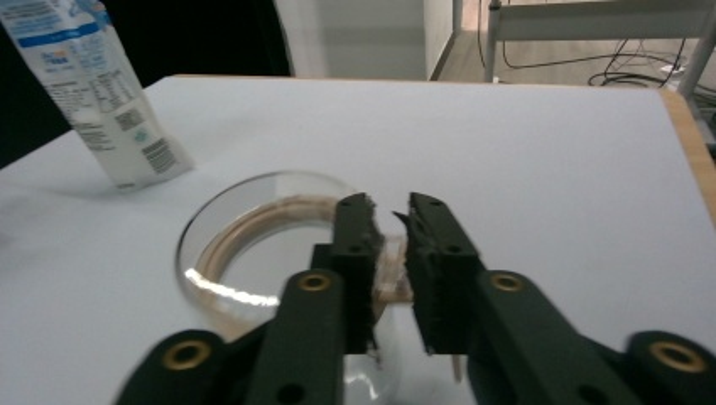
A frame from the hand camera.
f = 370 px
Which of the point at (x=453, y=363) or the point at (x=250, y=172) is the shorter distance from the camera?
point at (x=453, y=363)

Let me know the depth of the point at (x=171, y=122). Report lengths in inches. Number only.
19.1

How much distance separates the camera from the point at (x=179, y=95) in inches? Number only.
21.7

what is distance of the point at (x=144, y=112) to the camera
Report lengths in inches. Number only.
13.3

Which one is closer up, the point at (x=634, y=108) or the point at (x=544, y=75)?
point at (x=634, y=108)

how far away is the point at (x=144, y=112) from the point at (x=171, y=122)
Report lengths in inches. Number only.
6.2

